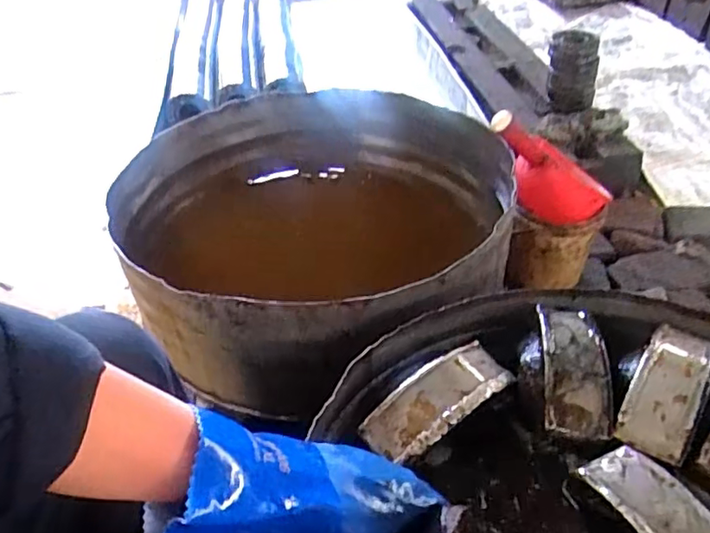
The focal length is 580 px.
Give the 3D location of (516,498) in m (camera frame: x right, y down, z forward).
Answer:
(0.141, 0.203, 0.510)

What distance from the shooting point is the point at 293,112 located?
100.1cm

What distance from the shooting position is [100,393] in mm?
327

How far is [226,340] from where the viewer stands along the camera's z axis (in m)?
0.661

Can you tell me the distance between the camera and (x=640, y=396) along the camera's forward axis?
525 mm

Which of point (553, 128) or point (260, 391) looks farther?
point (553, 128)

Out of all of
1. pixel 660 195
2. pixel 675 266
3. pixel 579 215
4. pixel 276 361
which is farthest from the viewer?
pixel 660 195

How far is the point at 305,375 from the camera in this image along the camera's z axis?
0.670 m

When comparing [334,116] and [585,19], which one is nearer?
[334,116]

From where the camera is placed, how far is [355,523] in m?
0.392

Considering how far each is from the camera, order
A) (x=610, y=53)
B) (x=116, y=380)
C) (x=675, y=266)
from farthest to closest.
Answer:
(x=610, y=53) > (x=675, y=266) > (x=116, y=380)

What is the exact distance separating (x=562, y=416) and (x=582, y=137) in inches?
37.31

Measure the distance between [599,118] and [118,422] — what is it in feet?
4.101

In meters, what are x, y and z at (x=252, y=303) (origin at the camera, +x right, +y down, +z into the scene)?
(-0.110, 0.039, 0.623)

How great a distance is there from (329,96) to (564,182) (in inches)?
16.23

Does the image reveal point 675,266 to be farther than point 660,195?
No

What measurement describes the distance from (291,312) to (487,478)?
0.841ft

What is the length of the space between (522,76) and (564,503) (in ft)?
4.475

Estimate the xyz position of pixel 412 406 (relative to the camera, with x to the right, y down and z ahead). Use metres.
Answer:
(0.052, 0.126, 0.524)

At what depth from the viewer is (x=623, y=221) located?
4.108ft

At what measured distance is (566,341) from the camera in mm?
562

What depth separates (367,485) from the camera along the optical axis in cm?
41.7
